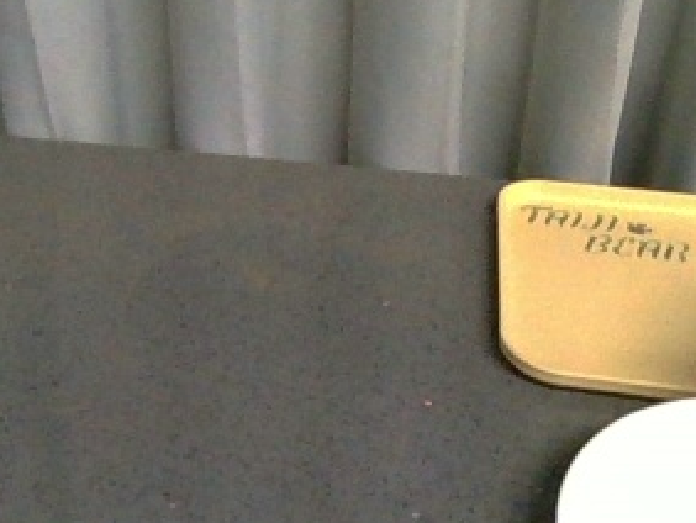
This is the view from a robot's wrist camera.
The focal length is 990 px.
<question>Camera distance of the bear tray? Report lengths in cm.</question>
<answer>It's about 60.1 cm away.</answer>
